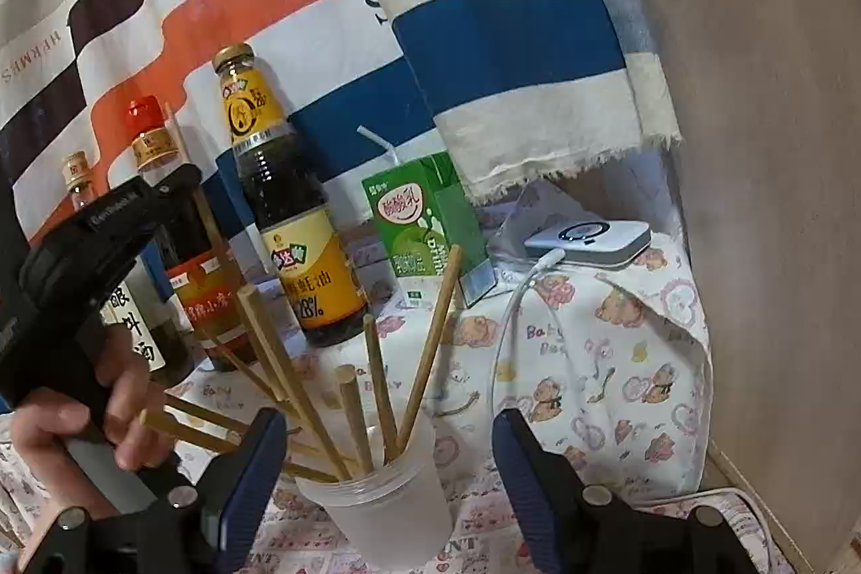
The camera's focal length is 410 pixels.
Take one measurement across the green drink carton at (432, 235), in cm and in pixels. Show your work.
Physical size ≈ 7.1 cm
Opposite edges: (388, 253), (476, 219)
Size in the image = sqrt((476 - 388)^2 + (253 - 219)^2) = 94 px
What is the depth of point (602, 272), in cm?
25.4
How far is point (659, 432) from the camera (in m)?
0.30
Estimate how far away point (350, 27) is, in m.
0.27
